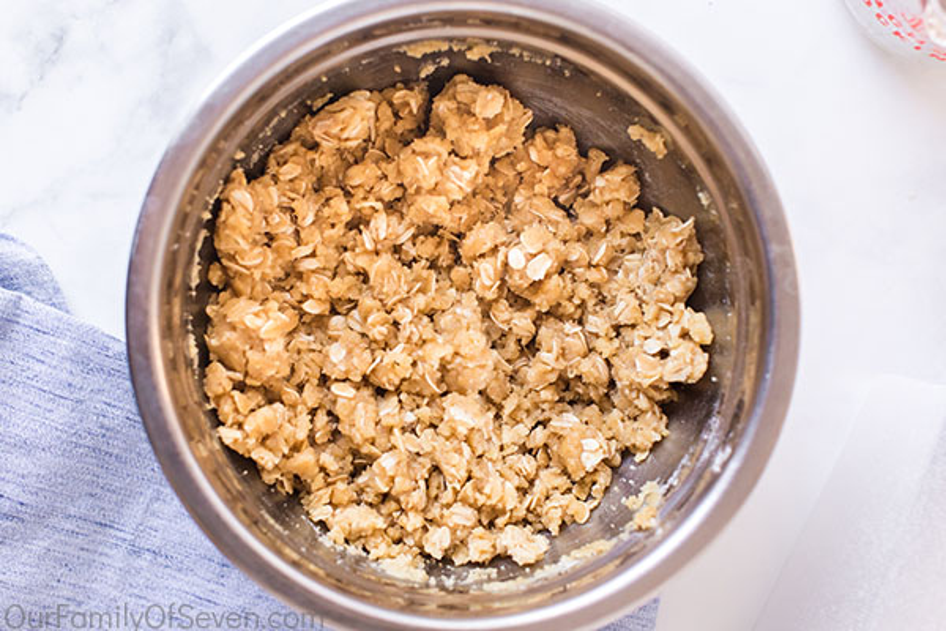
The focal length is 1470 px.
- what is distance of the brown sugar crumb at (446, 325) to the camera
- 47.7 centimetres
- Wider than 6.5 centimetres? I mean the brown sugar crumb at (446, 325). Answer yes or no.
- yes
